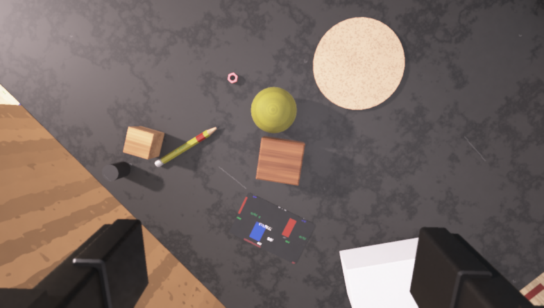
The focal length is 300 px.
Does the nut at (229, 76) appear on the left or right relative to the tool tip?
Left.
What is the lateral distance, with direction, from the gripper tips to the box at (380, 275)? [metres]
0.102 metres right.
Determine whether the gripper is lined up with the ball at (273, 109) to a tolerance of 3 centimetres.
Yes.
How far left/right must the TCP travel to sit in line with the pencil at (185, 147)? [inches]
4.2 inches left.
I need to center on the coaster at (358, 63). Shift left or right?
Right.
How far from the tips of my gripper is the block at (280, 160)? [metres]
Approximately 0.219 metres.
